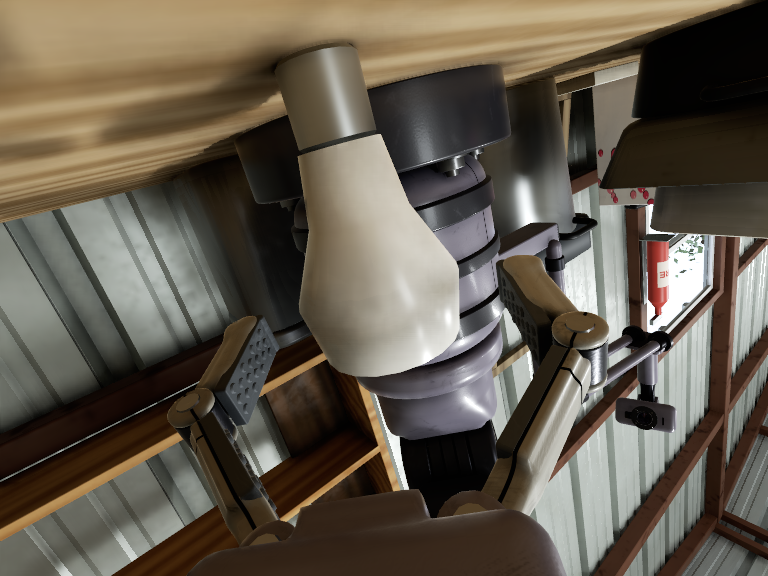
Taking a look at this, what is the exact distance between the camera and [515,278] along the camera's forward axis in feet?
0.370

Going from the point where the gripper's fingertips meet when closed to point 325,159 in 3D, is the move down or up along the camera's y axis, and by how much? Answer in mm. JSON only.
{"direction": "up", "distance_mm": 47}

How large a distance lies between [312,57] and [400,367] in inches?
3.71

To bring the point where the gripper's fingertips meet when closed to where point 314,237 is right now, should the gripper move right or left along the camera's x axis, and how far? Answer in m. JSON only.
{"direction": "left", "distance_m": 0.021}

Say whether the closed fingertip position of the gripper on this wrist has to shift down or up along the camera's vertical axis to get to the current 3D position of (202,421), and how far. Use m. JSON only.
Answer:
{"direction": "down", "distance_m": 0.024}

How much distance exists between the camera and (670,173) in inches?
14.08

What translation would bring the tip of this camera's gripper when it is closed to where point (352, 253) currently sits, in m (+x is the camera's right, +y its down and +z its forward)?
(-0.008, -0.019, -0.013)

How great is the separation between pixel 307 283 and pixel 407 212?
0.132 ft

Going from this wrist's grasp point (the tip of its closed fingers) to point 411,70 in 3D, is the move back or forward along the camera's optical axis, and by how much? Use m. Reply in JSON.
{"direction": "forward", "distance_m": 0.057}

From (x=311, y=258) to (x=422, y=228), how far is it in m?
0.038

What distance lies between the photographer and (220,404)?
11.0 cm

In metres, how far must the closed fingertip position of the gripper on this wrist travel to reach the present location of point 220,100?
0.097

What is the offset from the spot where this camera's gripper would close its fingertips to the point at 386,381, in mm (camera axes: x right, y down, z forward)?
(3, 67, 181)

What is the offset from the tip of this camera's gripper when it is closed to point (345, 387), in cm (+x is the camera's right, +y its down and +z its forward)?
(-7.8, 19.6, 66.5)

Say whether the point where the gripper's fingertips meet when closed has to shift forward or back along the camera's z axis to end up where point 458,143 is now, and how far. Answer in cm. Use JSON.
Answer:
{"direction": "forward", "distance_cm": 9.4}

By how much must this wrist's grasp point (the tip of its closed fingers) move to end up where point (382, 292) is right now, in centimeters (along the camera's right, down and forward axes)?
(0.1, -0.7, -1.5)

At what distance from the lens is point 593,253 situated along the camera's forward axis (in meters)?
1.545

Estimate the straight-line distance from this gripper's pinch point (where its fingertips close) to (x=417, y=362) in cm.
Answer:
2.0

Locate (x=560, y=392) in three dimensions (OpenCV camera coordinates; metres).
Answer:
(0.035, 0.021, 0.077)

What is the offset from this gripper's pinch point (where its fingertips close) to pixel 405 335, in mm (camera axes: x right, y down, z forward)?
(8, 6, -10)
